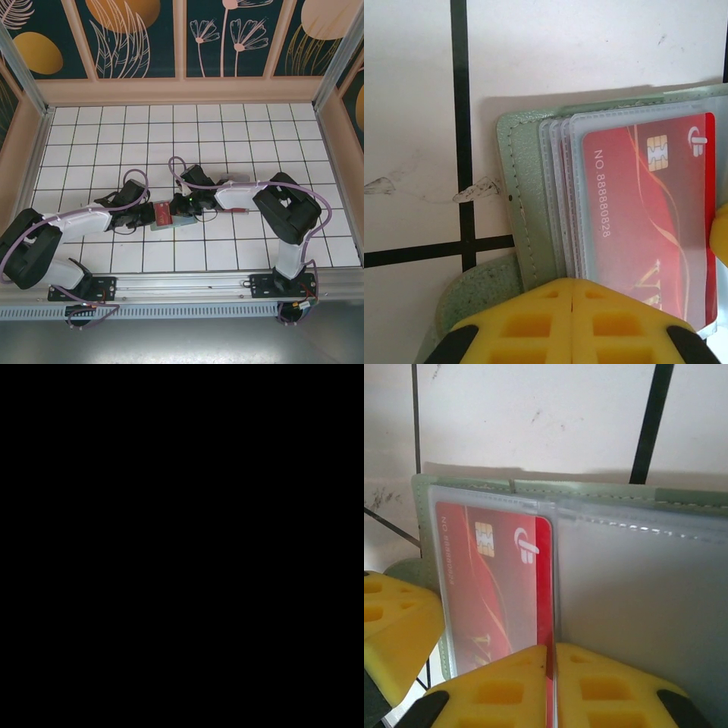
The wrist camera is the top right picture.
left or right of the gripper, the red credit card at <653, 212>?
Right
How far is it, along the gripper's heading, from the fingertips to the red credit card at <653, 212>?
17 mm
